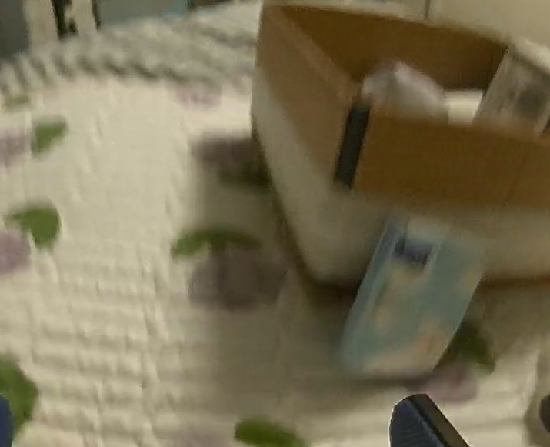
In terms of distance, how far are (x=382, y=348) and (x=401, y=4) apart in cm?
271.7

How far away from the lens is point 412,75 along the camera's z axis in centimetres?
32.8

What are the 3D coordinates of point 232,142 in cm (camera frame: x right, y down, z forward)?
(-3.0, -5.8, 34.0)

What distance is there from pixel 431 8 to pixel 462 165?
101.07 inches

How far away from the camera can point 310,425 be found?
19.4 cm

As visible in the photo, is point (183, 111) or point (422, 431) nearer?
point (422, 431)

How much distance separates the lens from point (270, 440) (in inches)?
7.40

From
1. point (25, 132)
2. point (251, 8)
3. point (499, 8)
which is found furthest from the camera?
point (499, 8)

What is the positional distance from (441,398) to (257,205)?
0.518 feet

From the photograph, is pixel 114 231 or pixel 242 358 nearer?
pixel 242 358

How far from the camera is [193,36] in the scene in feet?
1.70

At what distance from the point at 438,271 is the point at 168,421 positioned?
0.13 metres

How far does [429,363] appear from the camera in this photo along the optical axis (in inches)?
8.27

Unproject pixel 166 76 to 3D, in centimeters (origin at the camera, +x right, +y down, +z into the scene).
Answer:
(-9.1, -13.0, 39.4)

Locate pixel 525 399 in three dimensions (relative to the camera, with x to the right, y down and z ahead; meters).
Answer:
(0.132, 0.085, 0.207)

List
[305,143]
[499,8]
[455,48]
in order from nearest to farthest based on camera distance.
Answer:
[305,143] → [455,48] → [499,8]

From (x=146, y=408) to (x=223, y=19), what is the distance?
1.707 feet

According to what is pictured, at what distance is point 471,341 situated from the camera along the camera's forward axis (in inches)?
9.23

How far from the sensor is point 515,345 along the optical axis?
0.23 meters

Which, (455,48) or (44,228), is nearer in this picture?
(44,228)

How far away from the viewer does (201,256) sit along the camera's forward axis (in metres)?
0.26

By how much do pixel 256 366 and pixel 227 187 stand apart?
0.424ft

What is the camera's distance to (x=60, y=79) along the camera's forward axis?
1.240ft
